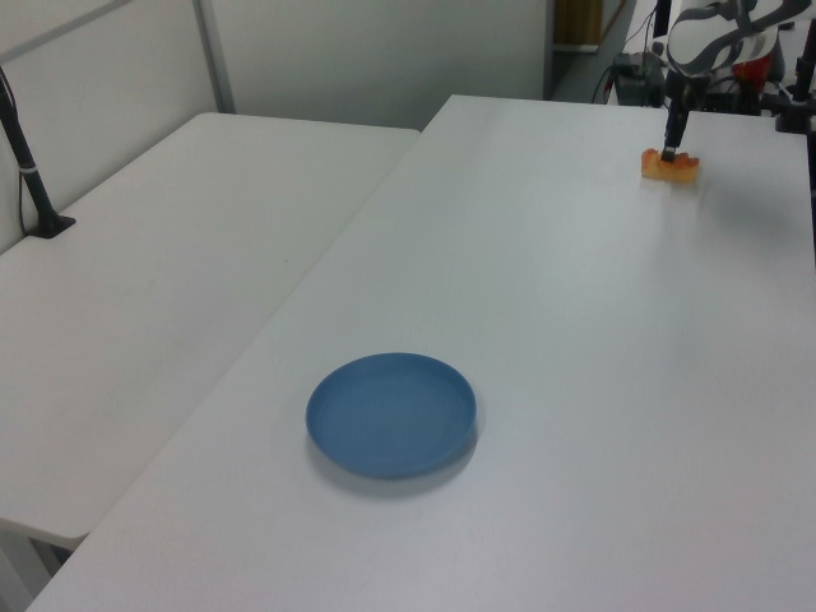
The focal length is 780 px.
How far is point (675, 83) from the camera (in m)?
1.40
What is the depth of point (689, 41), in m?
1.22
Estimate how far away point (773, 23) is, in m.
1.11
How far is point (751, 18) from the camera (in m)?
1.12
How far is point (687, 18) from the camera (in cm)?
122.2
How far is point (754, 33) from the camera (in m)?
1.14
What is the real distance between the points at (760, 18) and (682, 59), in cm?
14.3
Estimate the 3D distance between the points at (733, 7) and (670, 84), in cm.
27.1
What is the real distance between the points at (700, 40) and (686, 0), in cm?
15.1
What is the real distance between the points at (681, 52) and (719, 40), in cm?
6.8
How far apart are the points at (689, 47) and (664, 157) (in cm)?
28.5
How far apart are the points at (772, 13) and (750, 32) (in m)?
0.04
